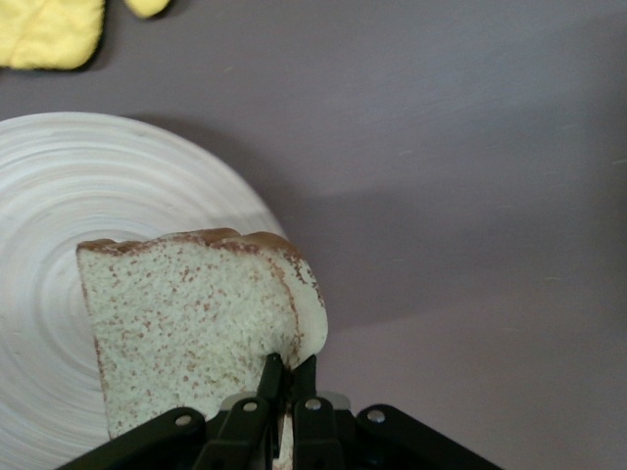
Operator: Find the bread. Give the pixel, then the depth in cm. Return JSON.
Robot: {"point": [186, 323], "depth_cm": 16.5}
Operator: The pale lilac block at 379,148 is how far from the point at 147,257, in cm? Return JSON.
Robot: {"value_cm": null}
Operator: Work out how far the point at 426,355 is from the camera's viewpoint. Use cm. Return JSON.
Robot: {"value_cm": 33.8}
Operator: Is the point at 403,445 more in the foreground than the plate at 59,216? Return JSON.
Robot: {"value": true}
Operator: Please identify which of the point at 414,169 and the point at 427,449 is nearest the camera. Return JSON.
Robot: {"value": "point at 427,449"}
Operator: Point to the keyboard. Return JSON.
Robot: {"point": null}
